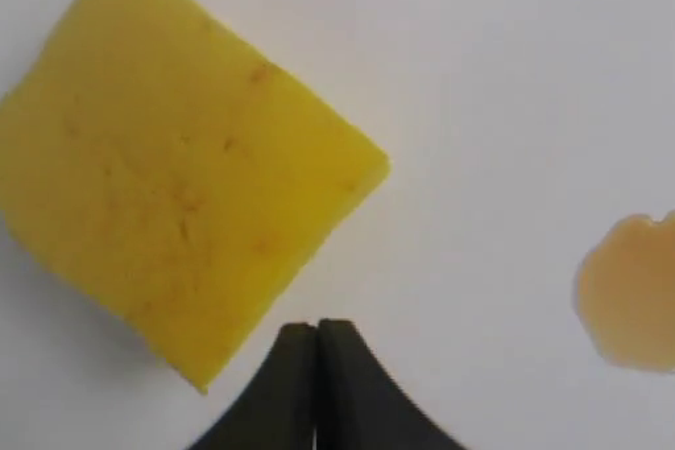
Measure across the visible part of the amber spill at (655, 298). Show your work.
Actual size ~ 5.5 cm
Endpoints: (655, 219), (655, 371)
Size in the image = 371 - 219 = 152 px
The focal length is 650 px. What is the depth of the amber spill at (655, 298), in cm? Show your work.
Distance from the camera = focal length * actual size / size in the image = 650 * 5.5 / 152 = 23.5 cm
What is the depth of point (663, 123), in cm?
23.6
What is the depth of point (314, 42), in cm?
26.0
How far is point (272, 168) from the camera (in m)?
0.204
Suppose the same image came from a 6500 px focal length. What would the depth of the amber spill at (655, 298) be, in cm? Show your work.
Distance from the camera = focal length * actual size / size in the image = 6500 * 5.5 / 152 = 235.2 cm
